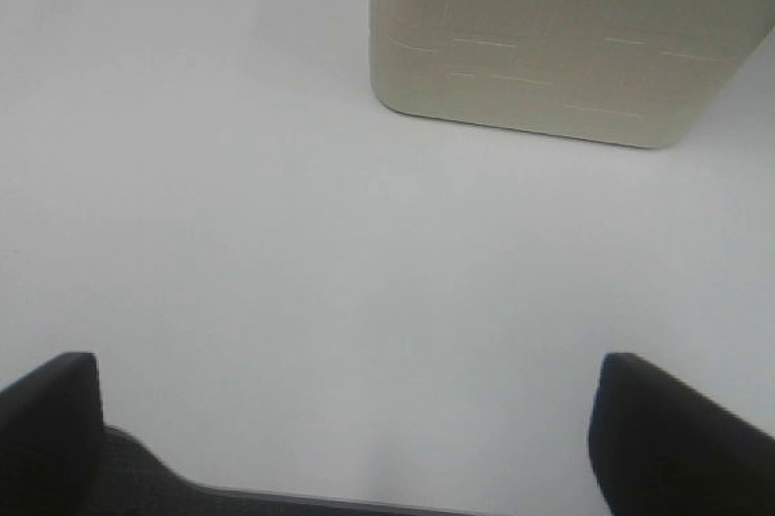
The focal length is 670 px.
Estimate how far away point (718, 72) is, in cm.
31.3
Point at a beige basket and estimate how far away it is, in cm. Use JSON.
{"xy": [561, 36], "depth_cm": 30.9}
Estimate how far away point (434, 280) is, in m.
0.333
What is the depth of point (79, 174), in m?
0.363
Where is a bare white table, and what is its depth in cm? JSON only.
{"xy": [253, 197], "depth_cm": 35.7}
